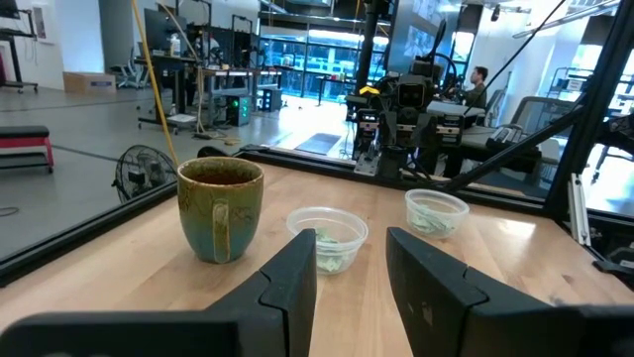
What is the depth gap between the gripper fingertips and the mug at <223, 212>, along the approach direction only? 0.214 m.
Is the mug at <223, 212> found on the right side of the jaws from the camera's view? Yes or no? No.
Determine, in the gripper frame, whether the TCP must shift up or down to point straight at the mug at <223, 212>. Down.
